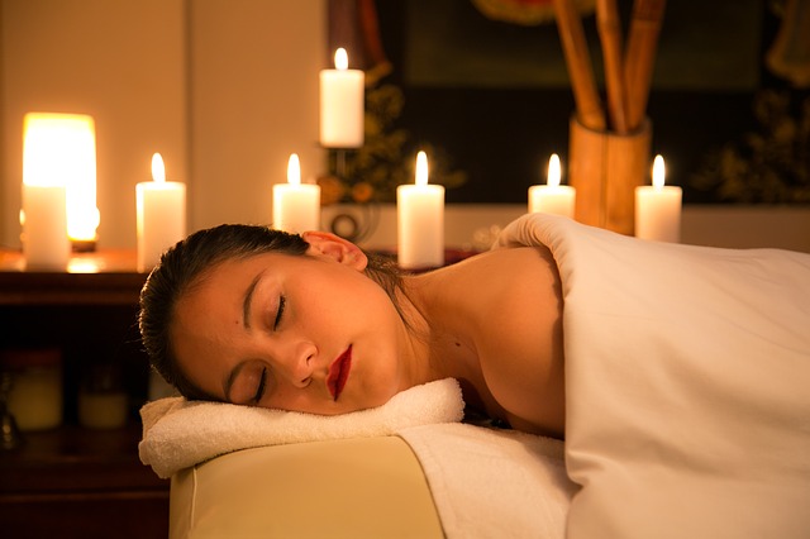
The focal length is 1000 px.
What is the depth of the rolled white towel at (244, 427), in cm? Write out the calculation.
Edges: (141, 440), (462, 417)
Physical span ≈ 33.7 cm
Span in the image = sqrt((462 - 141)^2 + (440 - 417)^2) = 322 px
Distance from the camera = focal length * physical span / span in the image = 1000 * 33.7 / 322 = 104.7 cm
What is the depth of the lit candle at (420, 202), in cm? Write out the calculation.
Edges: (420, 150), (420, 268)
Physical span ≈ 20.8 cm
Span in the image = 268 - 150 = 118 px
Distance from the camera = focal length * physical span / span in the image = 1000 * 20.8 / 118 = 176.3 cm
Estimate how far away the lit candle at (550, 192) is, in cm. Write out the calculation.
Edges: (553, 153), (553, 214)
Physical span ≈ 11.0 cm
Span in the image = 214 - 153 = 61 px
Distance from the camera = focal length * physical span / span in the image = 1000 * 11.0 / 61 = 180.3 cm
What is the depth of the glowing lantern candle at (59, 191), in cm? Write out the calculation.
Edges: (59, 113), (59, 271)
Physical span ≈ 30.1 cm
Span in the image = 271 - 113 = 158 px
Distance from the camera = focal length * physical span / span in the image = 1000 * 30.1 / 158 = 190.5 cm
